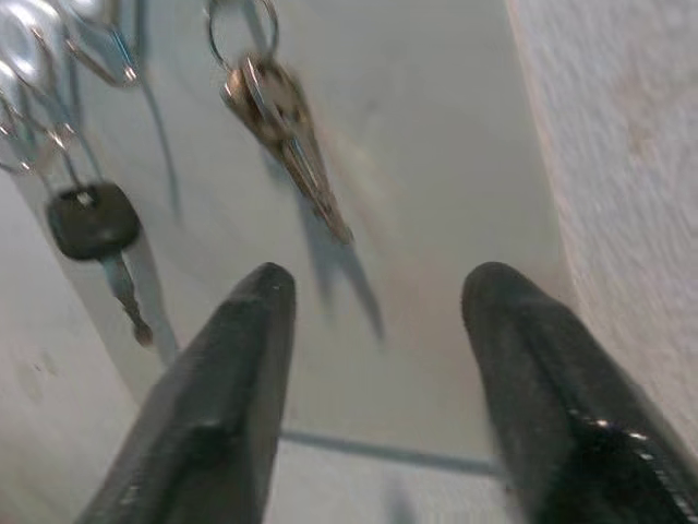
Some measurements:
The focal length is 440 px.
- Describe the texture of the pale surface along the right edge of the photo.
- rough and bumpy
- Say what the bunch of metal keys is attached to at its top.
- a metal ring
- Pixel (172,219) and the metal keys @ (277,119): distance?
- 8.8cm
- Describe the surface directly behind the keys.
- a smooth, pale grey panel
